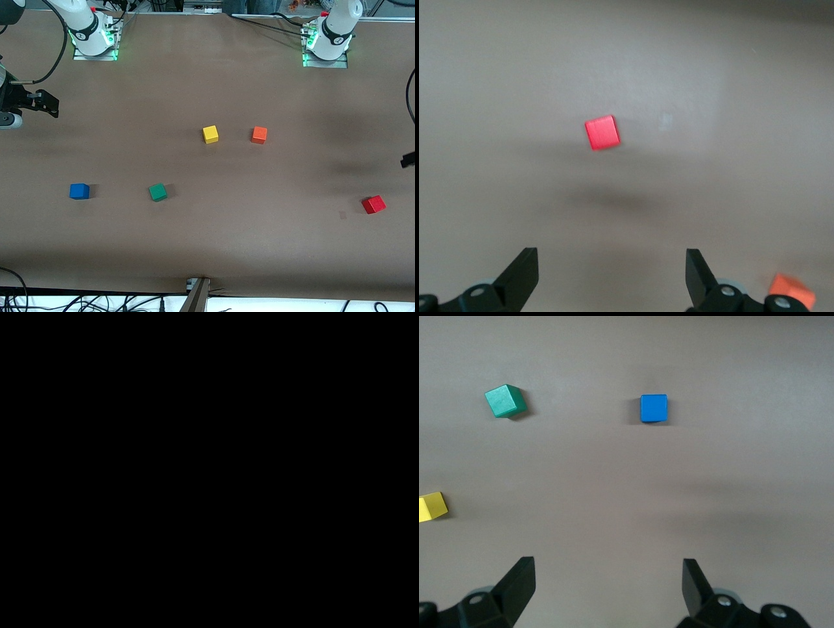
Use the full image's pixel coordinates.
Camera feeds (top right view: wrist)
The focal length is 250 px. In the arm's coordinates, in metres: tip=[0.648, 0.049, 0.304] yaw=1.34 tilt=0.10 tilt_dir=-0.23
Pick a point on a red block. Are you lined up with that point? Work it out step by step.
Red block: at (602, 132)
Spot straight below the gripper: (623, 161)
Gap right in the image ~ -0.032 m
Gap up in the image ~ 0.059 m
Image right, in the arm's axes = (cos(yaw), sin(yaw)) = (cos(1.34), sin(1.34)) = (0.229, 0.973)
Image up, in the arm's axes = (-sin(yaw), cos(yaw)) = (-0.973, 0.229)
Move = gap right * image right + gap up * image up = -0.032 * (0.229, 0.973) + 0.059 * (-0.973, 0.229) = (-0.065, -0.018) m
Target = tip + move = (0.648, 0.049) + (-0.065, -0.018) = (0.583, 0.031) m
Length of the move = sqrt((-0.065)**2 + (-0.018)**2) = 0.067 m
Lined up (within 0.02 m)? 0.067 >= 0.02, so no
